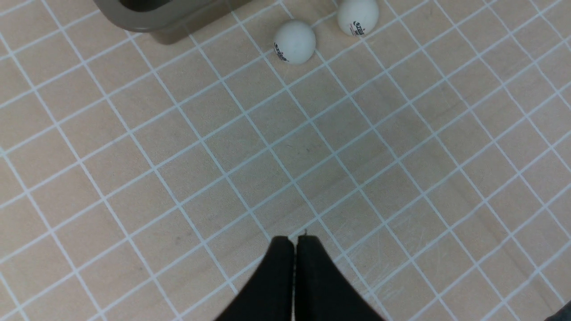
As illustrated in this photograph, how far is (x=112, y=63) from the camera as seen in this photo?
370 millimetres

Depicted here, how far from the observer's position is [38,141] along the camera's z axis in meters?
0.348

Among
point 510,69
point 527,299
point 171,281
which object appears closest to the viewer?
point 171,281

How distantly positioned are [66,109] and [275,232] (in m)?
0.214

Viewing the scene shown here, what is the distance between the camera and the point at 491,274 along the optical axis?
1.220 ft

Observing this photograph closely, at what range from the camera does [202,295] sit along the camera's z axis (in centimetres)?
33.6

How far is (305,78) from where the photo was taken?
39.1 centimetres

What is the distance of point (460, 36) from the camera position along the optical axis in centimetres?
42.3

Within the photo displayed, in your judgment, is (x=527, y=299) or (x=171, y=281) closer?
(x=171, y=281)

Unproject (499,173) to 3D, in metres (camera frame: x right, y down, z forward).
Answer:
(0.207, 0.007, 0.395)

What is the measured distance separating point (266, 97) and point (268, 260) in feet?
0.976

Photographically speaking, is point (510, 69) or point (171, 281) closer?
point (171, 281)

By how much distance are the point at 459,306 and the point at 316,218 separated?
15.0 cm

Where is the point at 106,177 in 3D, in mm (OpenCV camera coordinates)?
(-155, 10, 348)

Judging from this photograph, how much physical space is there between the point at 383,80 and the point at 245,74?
137 millimetres

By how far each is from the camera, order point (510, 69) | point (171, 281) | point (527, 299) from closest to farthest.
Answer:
point (171, 281)
point (527, 299)
point (510, 69)

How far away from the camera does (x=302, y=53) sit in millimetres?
364

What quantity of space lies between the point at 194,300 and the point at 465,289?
9.45 inches

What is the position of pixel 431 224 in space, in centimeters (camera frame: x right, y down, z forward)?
(13.4, 5.4, 37.5)

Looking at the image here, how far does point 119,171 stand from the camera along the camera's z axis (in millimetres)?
350

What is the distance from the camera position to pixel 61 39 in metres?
0.370

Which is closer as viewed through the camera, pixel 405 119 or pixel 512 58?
pixel 405 119

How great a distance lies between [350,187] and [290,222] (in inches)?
2.56
